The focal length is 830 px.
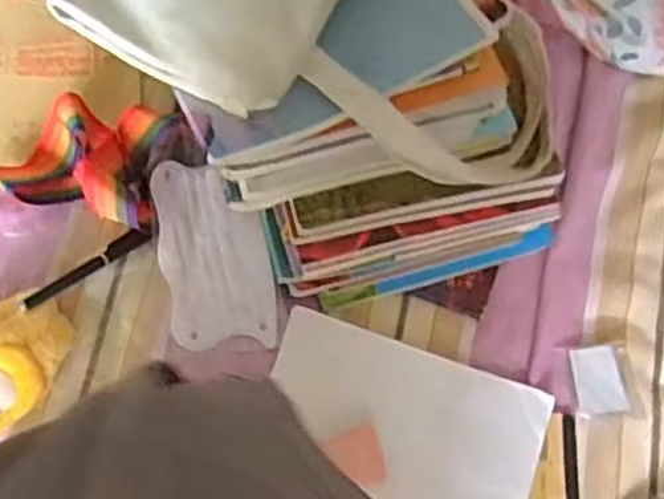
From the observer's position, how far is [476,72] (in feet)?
2.022

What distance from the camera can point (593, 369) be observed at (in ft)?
2.352

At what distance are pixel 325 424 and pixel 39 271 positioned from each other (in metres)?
0.271

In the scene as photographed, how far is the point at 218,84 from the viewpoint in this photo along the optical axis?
52.9cm

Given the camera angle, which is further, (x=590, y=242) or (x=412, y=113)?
(x=590, y=242)

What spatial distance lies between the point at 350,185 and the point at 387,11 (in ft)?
0.431

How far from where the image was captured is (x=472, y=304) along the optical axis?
0.734 m

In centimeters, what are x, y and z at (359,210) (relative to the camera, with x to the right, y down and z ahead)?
(1.8, -3.0, 64.5)

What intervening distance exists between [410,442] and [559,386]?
0.446 feet

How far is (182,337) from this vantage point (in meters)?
0.669

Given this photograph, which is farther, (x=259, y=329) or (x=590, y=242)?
(x=590, y=242)

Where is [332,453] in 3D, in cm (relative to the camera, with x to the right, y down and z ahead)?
(-0.3, 16.3, 66.5)

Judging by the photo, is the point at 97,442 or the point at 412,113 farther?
the point at 412,113

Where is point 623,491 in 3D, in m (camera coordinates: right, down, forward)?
(0.224, 0.191, 0.690)

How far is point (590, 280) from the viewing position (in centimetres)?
74.3

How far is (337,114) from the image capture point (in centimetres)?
57.8

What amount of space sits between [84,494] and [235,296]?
15.02 inches

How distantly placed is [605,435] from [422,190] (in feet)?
0.822

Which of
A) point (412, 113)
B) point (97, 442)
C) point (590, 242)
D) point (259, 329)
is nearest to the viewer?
point (97, 442)

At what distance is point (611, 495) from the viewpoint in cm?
68.8

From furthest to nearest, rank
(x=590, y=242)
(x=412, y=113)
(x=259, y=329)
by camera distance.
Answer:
(x=590, y=242) → (x=259, y=329) → (x=412, y=113)

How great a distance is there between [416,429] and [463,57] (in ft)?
0.937

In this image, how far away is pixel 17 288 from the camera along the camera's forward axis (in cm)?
66.0
